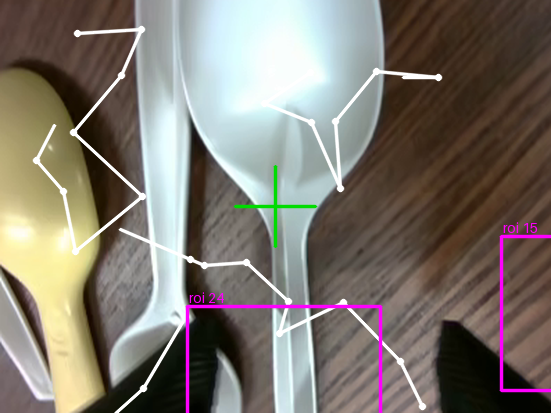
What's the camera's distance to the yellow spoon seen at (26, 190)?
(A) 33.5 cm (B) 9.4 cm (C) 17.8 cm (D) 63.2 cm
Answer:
(B)
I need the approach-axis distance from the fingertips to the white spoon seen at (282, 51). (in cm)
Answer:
1.7 cm
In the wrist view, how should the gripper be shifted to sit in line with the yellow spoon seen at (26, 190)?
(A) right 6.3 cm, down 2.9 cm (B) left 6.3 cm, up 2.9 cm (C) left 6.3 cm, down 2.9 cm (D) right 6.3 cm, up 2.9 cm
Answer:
(B)
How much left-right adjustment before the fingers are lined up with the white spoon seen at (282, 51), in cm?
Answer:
Left 0.8 cm
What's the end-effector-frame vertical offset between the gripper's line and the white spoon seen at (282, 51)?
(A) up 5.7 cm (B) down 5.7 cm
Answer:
(A)
